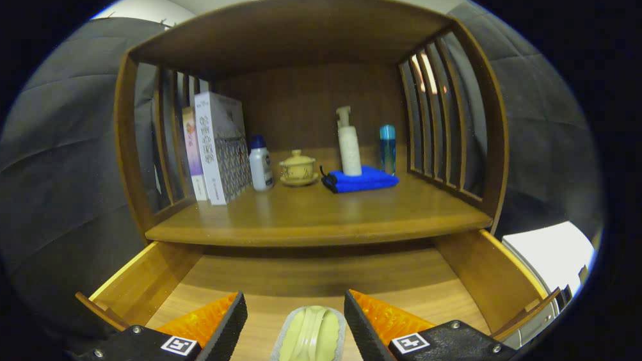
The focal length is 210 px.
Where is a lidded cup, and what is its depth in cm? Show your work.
Position in the image: (298, 167)
Opposite edges: (279, 169), (314, 167)
Apparent size = √((314 - 279)² + (169 - 167)²) = 35 px
Actual size ≈ 7.7 cm
Depth = focal length × actual size / apparent size = 210 × 7.7 / 35 = 46.2 cm
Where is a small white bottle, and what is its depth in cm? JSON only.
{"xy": [260, 164], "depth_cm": 42.7}
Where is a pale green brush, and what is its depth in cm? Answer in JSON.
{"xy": [308, 340], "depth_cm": 17.1}
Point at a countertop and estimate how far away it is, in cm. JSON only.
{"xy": [319, 214], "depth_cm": 30.4}
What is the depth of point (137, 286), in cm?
22.9
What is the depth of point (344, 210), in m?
0.305
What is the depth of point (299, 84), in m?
0.468
